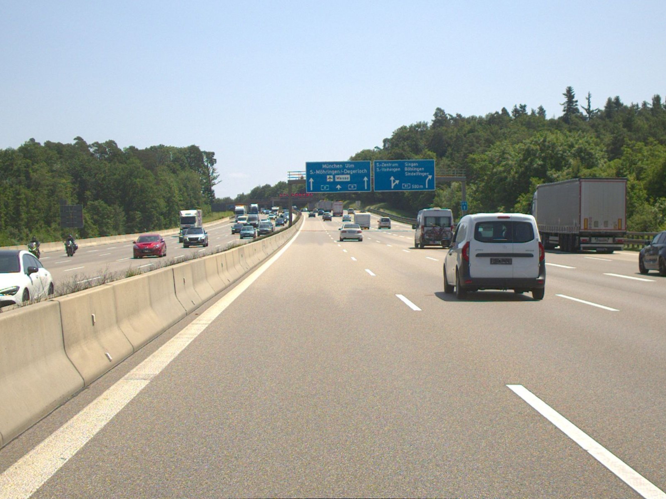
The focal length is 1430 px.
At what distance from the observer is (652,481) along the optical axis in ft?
28.2

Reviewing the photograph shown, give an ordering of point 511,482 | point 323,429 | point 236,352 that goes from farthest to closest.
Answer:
1. point 236,352
2. point 323,429
3. point 511,482

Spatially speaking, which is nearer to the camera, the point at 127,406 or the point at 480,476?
the point at 480,476

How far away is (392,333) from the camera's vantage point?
794 inches

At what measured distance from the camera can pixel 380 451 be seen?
31.7 feet

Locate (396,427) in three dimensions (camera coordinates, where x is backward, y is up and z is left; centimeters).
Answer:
(-1092, -135, -49)

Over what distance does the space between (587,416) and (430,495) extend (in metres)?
3.79

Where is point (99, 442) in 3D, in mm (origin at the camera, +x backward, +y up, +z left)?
(-9970, -1343, 1634)

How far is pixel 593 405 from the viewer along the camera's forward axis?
12.4m

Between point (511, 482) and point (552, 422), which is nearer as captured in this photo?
point (511, 482)

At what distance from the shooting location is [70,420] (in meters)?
11.0

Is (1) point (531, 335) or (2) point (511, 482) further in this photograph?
(1) point (531, 335)

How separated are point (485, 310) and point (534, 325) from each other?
4168 millimetres

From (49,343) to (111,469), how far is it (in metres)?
3.29

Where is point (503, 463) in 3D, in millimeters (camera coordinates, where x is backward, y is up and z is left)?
(-9300, -1389, -1109)

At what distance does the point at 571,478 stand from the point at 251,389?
504 centimetres

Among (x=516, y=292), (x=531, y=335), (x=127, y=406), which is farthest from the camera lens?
(x=516, y=292)

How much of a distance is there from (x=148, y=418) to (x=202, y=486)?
293cm

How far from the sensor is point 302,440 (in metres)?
10.1

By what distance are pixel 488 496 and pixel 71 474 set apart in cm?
252

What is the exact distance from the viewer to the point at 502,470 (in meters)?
8.87

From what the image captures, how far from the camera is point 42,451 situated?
31.1ft

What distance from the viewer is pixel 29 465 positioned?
8.97 metres
